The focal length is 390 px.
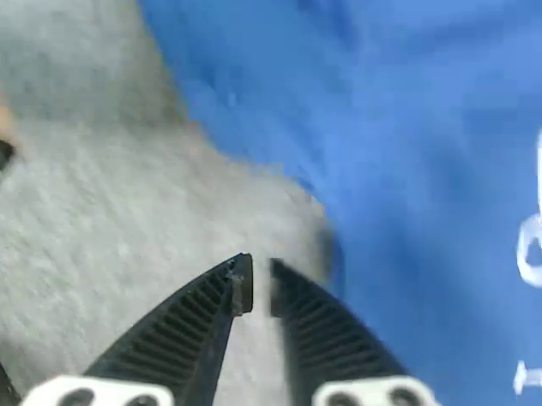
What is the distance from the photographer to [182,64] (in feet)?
0.507

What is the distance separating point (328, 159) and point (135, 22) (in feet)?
0.306

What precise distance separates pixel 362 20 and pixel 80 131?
12.3cm

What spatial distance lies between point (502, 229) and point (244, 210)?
12.2 cm

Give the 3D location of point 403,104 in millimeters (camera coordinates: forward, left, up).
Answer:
(160, -55, 41)

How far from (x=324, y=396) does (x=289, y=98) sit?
0.388 ft

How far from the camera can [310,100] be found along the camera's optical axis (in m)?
0.160

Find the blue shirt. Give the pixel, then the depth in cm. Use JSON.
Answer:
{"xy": [407, 169], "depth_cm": 17.1}

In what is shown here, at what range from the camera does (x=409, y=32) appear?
150 mm

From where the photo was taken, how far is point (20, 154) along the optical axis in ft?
0.547

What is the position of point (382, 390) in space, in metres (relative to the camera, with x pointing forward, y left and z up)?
(0.073, -0.021, -0.035)

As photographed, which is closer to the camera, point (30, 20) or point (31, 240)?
point (30, 20)

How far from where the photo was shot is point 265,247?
0.187 m

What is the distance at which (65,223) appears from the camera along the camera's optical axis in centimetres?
18.1

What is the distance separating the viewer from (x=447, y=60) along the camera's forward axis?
154 mm

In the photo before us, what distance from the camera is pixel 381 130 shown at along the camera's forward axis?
0.165 meters

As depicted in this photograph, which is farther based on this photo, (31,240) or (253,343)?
(253,343)

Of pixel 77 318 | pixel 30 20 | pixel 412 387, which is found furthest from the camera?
pixel 77 318
